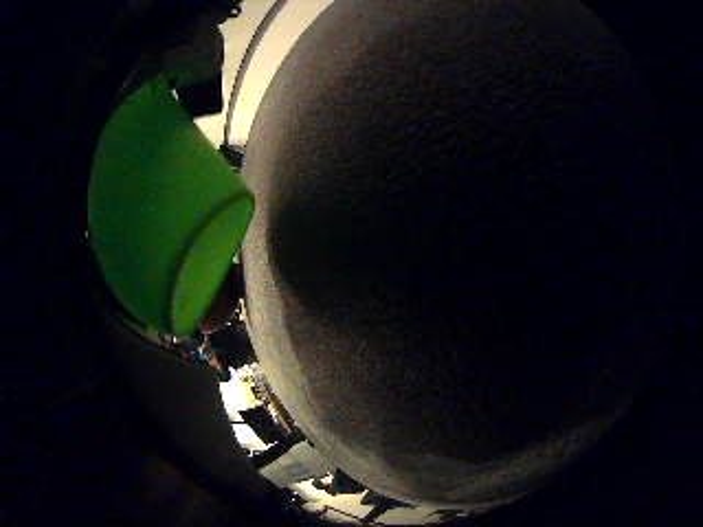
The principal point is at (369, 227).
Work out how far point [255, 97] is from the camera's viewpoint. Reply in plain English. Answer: It's roughly 20.6 in from the lens.
